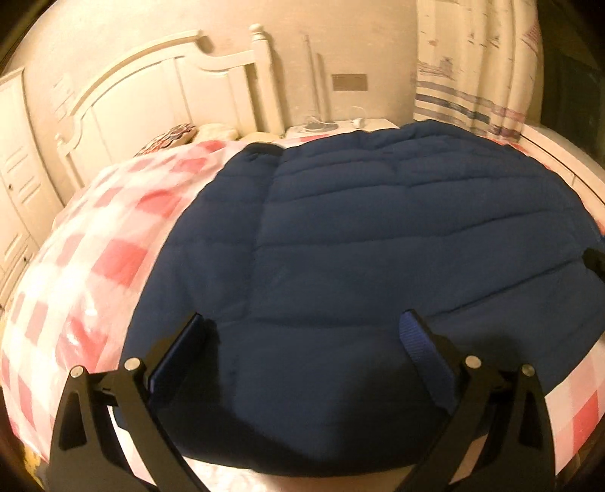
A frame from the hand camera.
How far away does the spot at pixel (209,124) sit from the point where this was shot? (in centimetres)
92.8 cm
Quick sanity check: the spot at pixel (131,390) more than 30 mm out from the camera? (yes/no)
yes
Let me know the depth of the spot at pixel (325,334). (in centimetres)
10.3 cm
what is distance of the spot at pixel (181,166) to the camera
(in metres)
0.339 m
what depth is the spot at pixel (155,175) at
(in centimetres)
30.7 cm
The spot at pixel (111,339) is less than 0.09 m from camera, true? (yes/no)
no
